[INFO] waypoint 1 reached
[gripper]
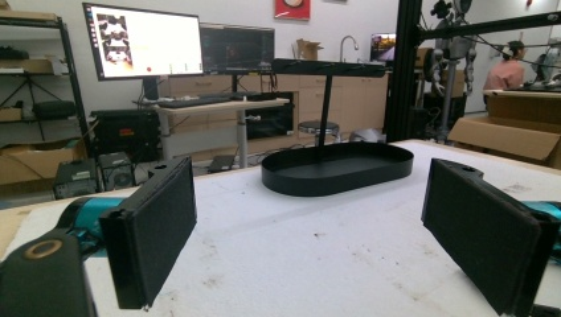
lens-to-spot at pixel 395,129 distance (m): 1.53
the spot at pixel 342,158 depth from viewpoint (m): 0.61
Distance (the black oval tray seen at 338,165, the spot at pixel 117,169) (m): 1.39
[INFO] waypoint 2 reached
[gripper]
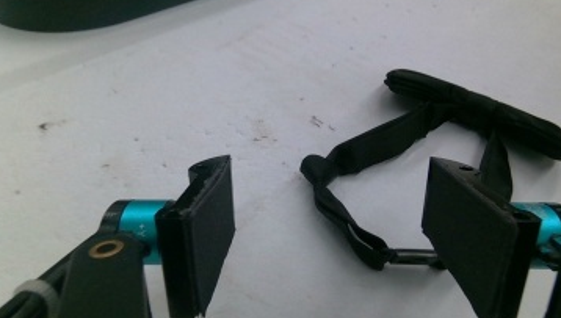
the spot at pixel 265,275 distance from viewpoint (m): 0.13
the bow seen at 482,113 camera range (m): 0.18
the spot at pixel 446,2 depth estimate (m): 0.29
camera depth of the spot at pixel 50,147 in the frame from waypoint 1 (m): 2.19
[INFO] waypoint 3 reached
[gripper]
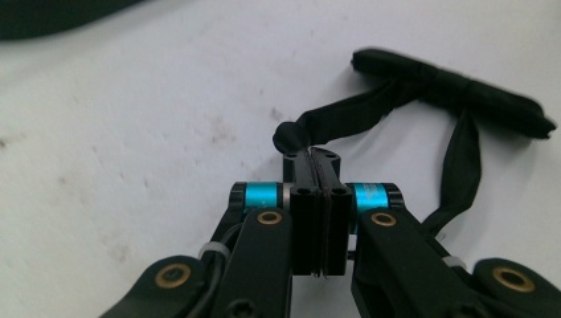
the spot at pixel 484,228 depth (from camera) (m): 0.12
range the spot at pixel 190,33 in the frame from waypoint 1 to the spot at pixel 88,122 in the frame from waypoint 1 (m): 1.61
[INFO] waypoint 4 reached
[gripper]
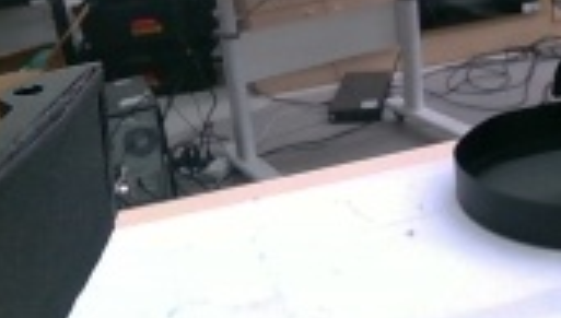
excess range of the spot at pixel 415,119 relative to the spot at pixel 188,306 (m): 1.81
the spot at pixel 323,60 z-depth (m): 2.02
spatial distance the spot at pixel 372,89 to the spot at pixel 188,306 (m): 2.18
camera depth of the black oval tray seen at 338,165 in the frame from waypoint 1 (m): 0.56
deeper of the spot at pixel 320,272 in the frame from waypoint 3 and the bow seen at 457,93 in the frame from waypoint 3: bow seen at 457,93 in the frame from waypoint 3
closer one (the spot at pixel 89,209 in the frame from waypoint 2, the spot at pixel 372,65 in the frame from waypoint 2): spot at pixel 89,209 in the frame from waypoint 2
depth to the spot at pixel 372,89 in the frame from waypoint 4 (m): 2.53
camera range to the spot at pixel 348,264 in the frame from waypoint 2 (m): 0.13
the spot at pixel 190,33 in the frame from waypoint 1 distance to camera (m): 1.72
